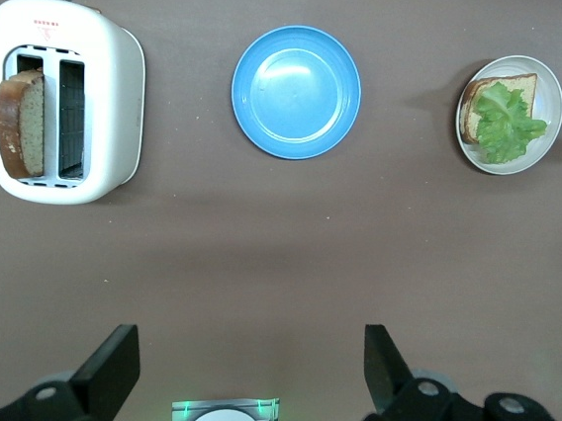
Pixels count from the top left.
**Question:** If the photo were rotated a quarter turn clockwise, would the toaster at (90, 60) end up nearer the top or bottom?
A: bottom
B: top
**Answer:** B

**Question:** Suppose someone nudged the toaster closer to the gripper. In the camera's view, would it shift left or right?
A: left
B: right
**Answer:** B

